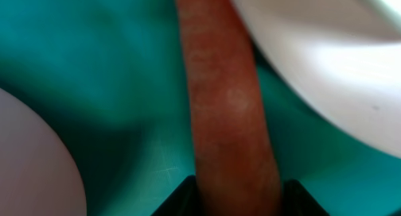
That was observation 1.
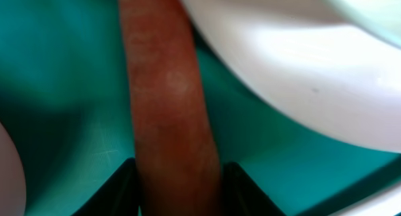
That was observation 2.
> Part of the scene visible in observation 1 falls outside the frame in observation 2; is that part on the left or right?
left
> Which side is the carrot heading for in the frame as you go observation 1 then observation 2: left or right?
left
